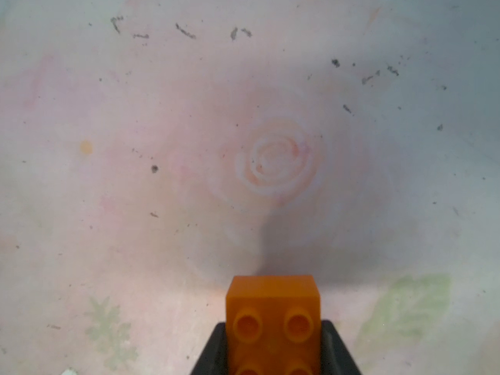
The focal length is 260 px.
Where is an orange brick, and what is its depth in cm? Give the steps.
Location: (272, 306)
Endpoints: (227, 341), (320, 340)
Apparent size = √((320 − 227)² + (341 − 340)²) = 93 px
Real size ≈ 2.8 cm
Distance from the camera = focal length × real size / apparent size = 260 × 2.8 / 93 = 7.8 cm
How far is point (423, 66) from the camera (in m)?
0.121
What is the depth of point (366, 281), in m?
0.126
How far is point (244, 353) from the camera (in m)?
0.079
